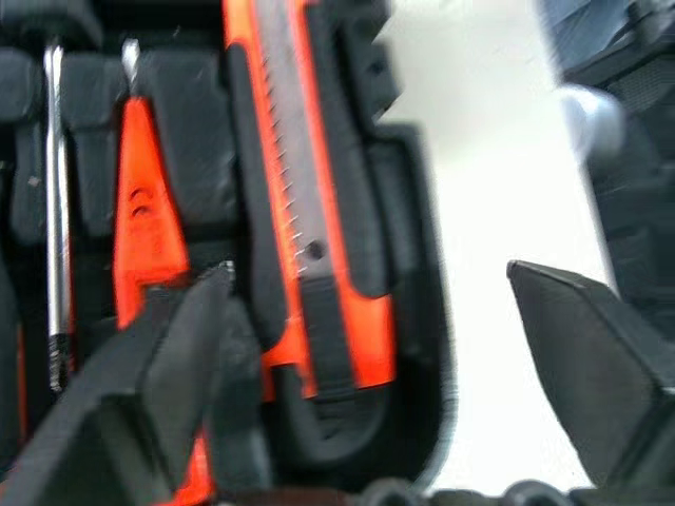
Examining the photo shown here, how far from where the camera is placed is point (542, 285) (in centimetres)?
9.1

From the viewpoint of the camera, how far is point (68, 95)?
0.354 ft

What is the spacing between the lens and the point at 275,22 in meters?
0.123

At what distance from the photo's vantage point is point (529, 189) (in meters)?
0.155

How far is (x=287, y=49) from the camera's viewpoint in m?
0.122

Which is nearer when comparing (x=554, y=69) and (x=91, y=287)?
(x=91, y=287)

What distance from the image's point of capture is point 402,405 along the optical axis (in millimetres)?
116

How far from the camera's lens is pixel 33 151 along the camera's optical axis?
0.106 m

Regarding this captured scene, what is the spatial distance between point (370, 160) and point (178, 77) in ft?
0.194

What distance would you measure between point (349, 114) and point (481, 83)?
0.066 m

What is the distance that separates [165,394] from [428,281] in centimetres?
7.6

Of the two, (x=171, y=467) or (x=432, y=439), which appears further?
(x=432, y=439)

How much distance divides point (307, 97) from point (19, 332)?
3.76 inches

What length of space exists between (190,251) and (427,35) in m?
0.120

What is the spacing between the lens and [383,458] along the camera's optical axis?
0.362 feet

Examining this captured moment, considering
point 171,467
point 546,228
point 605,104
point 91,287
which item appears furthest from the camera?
point 605,104

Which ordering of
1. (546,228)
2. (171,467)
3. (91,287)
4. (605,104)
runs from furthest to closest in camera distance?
(605,104), (546,228), (91,287), (171,467)

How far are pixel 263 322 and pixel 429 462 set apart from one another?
5.6 cm

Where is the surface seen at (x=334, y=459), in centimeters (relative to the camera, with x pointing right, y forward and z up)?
(-0.1, 10.7, -5.3)

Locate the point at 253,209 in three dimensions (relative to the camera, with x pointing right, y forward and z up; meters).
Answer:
(-0.023, 0.115, 0.013)

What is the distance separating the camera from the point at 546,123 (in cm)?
16.3

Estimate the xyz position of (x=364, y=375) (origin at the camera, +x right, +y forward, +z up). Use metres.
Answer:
(0.007, 0.112, -0.033)
